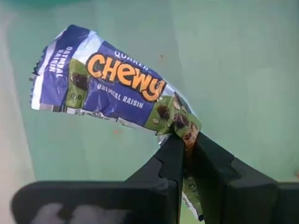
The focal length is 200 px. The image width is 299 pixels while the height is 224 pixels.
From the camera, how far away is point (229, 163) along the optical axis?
0.068 m

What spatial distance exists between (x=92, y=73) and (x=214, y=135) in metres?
0.104

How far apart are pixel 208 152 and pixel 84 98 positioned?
0.061 metres

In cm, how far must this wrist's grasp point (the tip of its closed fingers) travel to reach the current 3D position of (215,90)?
6.3

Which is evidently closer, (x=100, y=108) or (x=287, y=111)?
(x=100, y=108)

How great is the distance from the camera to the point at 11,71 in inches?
7.03

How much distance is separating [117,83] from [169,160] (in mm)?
42

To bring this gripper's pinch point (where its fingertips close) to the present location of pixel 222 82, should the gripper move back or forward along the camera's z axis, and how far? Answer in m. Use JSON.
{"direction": "forward", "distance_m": 0.042}

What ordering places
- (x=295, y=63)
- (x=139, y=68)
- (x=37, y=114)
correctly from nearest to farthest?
(x=139, y=68) → (x=295, y=63) → (x=37, y=114)

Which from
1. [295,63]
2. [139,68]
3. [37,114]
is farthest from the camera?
[37,114]

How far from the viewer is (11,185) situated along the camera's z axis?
7.43 inches

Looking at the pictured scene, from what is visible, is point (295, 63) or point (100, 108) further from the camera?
point (295, 63)

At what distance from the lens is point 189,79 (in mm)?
154

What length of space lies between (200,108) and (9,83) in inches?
6.34

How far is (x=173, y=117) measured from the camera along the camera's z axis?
0.296ft

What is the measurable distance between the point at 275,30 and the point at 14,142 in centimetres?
23.0

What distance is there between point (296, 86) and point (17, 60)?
22.4cm

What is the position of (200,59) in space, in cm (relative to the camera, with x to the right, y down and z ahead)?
(3.9, -4.0, 15.1)

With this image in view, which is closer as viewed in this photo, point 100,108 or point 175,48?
point 100,108

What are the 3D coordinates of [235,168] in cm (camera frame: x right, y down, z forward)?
(2.8, 1.9, 6.4)

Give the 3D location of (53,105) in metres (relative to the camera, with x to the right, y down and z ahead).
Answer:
(-0.047, -0.003, 0.104)

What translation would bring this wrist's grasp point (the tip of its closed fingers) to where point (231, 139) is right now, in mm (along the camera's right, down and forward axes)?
(44, 4, 45)

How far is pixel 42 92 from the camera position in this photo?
106 mm

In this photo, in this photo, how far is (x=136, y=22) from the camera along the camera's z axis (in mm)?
157

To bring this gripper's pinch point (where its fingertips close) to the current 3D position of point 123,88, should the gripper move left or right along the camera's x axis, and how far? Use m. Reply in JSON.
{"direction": "left", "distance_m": 0.032}

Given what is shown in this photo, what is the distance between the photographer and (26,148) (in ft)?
0.602

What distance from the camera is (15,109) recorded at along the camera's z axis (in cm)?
18.1
